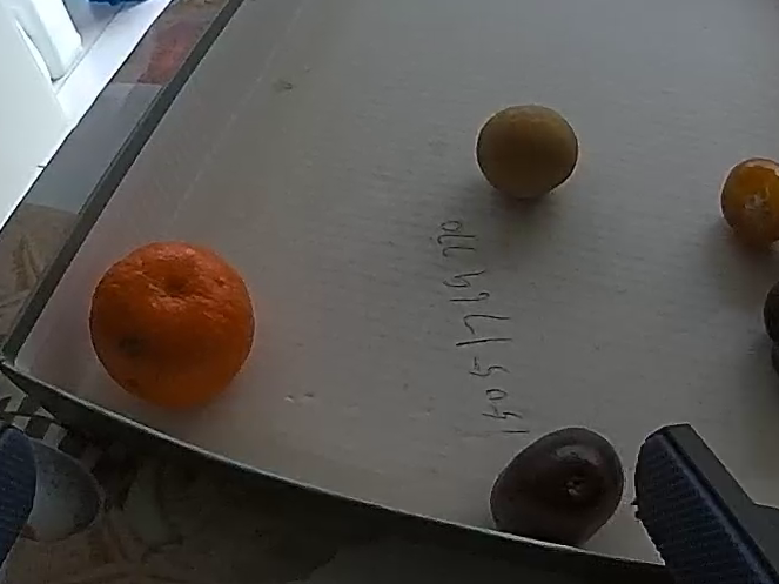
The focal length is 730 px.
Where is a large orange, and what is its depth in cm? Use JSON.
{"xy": [169, 321], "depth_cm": 15.5}
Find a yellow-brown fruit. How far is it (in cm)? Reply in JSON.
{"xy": [528, 150], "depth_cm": 18.4}
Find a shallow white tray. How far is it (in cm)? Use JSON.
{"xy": [561, 27], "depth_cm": 24.5}
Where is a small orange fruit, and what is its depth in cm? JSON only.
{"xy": [760, 200], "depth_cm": 16.6}
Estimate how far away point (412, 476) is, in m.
0.157
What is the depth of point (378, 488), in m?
0.156
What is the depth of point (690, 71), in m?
0.223
